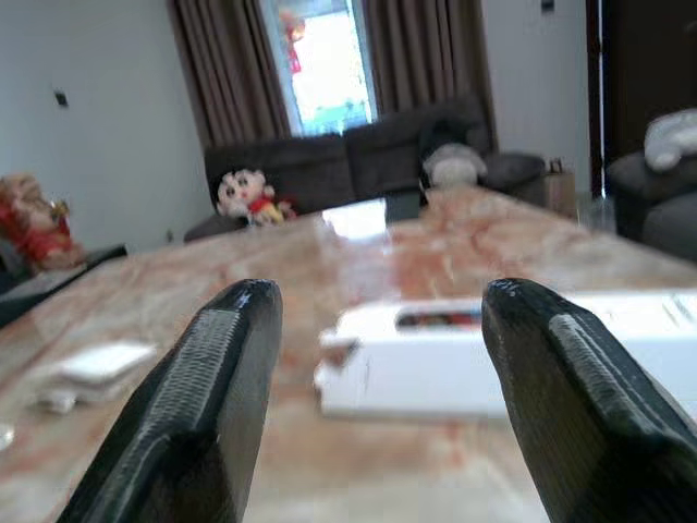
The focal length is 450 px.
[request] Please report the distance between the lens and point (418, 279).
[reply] Estimated at 21.2 inches.
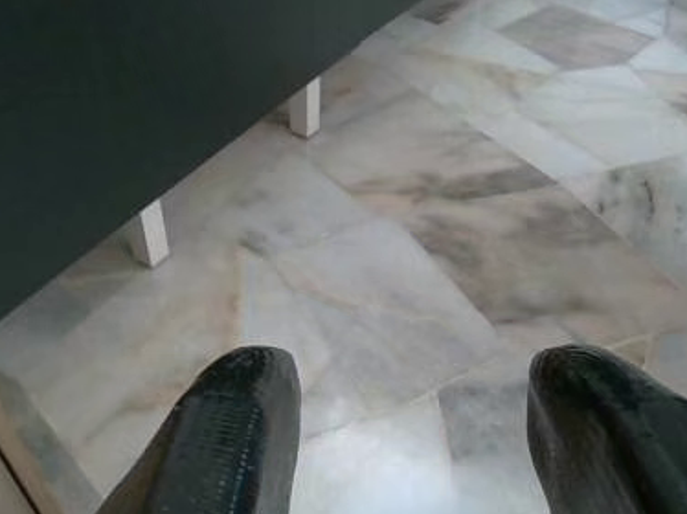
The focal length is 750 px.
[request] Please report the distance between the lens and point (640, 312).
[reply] Estimated at 43.4 inches.
